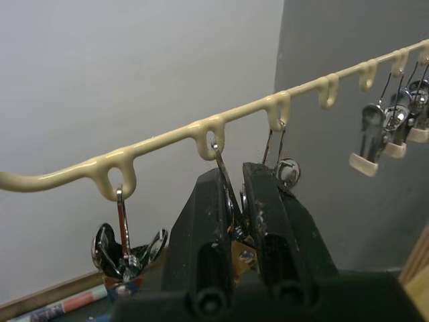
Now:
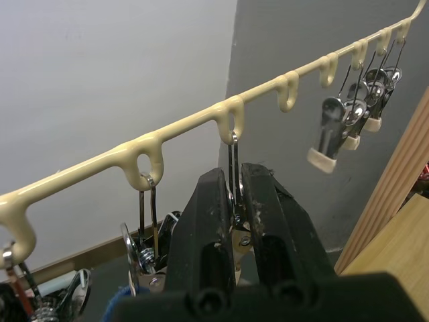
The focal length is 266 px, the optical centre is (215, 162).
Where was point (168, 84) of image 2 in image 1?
[217, 100]
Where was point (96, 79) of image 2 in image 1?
[153, 99]
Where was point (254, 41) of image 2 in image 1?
[299, 54]
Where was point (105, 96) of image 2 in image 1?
[161, 113]
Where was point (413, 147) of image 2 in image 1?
out of view
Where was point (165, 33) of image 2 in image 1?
[214, 53]
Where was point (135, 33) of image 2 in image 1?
[187, 56]
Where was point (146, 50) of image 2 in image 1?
[197, 70]
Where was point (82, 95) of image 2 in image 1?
[141, 114]
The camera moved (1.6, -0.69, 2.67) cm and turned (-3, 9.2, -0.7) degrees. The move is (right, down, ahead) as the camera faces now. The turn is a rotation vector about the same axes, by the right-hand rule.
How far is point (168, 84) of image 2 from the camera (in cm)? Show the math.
Match in image 1: (217, 100)
Lens distortion: small
Without the rotation = (217, 100) rotated by (3, -9.2, 0.7) degrees = (175, 84)
Disparity in x = 175 − 168 = 7 px, too small to triangulate
Estimated depth ≈ 77.6 cm
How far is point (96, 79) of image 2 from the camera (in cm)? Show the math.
Match in image 1: (153, 99)
Lens distortion: small
Without the rotation = (153, 99) rotated by (3, -9.2, 0.7) degrees = (105, 79)
Disparity in x = 105 − 96 = 9 px, too small to triangulate
Estimated depth ≈ 65.2 cm
